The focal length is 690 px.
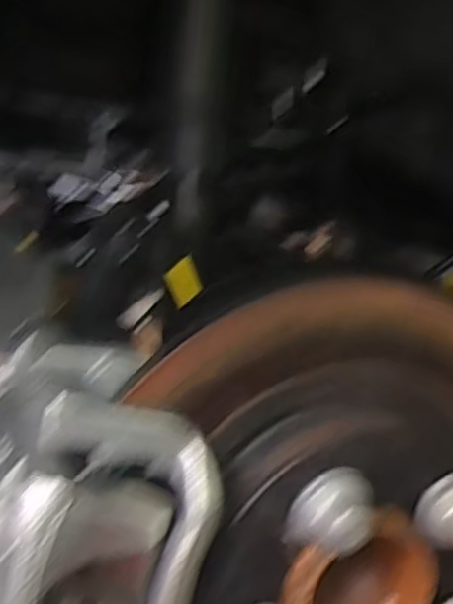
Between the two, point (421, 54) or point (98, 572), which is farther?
point (421, 54)

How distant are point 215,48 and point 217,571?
31.6cm

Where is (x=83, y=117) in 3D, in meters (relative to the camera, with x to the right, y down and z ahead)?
(-0.124, -0.162, 0.596)

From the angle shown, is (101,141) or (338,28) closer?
(338,28)

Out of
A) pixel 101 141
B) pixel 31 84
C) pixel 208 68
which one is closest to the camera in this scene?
pixel 208 68

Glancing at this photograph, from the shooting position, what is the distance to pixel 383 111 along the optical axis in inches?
22.65

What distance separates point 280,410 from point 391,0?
0.383 m

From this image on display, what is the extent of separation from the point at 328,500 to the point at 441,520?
0.058 metres

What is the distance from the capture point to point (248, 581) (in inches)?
11.33

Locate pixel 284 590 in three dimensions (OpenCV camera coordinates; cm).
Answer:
(2.5, 12.0, 29.6)

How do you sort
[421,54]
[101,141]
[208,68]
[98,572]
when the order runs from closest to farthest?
[98,572] → [208,68] → [421,54] → [101,141]

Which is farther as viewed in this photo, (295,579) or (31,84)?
(31,84)

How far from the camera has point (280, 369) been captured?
29.9cm

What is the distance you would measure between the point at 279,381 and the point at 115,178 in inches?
53.08

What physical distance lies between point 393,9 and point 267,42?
10.7 cm

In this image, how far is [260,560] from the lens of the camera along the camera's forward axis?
0.289 meters

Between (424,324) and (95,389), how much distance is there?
0.147m

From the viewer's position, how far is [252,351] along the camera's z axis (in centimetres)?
29.0

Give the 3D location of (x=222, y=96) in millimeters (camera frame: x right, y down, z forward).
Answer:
(-3, -139, 456)

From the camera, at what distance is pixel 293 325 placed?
294 millimetres

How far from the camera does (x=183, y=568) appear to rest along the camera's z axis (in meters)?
0.267

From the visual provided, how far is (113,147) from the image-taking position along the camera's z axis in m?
0.667

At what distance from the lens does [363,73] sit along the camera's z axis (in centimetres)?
55.9
